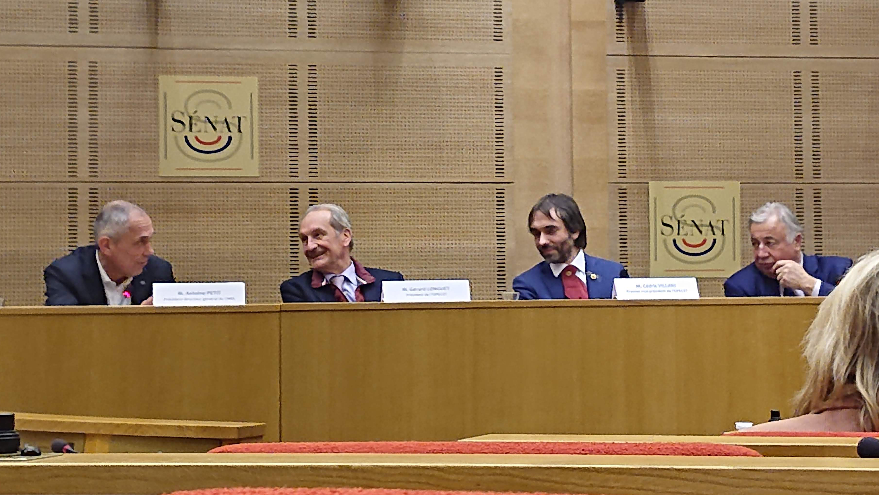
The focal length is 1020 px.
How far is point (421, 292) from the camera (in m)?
4.148
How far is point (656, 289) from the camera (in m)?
4.133
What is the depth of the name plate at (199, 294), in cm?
404.7
